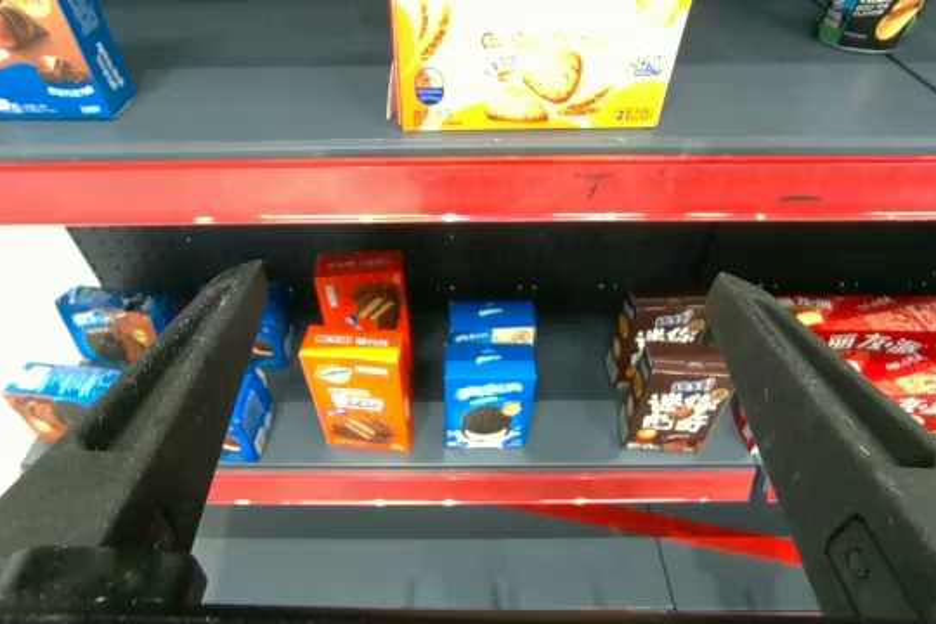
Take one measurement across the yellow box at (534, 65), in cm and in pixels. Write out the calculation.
Actual span: about 16.6 cm
Opposite edges: (394, 65), (671, 65)
Apparent span = 671 - 394 = 277 px
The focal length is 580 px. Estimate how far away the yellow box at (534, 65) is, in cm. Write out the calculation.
Distance = focal length * actual span / apparent span = 580 * 16.6 / 277 = 34.8 cm
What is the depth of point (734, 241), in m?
0.78
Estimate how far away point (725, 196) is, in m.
0.36
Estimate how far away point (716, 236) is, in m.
0.77
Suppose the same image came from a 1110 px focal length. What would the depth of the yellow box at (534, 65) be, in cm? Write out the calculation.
Distance = focal length * actual span / apparent span = 1110 * 16.6 / 277 = 66.5 cm
